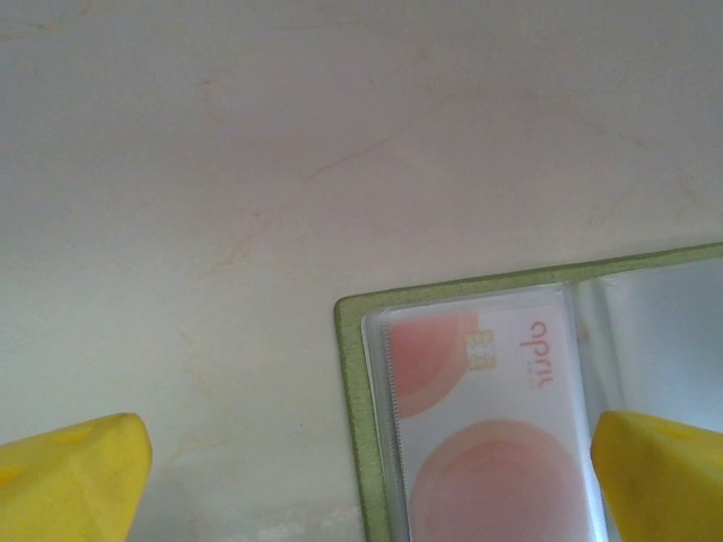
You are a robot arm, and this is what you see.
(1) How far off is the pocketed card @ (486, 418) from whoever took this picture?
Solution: 132 mm
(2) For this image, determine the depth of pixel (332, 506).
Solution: 136 mm
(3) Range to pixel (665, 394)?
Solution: 145 mm
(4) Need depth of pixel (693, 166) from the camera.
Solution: 160 mm
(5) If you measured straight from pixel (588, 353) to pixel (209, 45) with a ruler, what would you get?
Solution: 154 mm
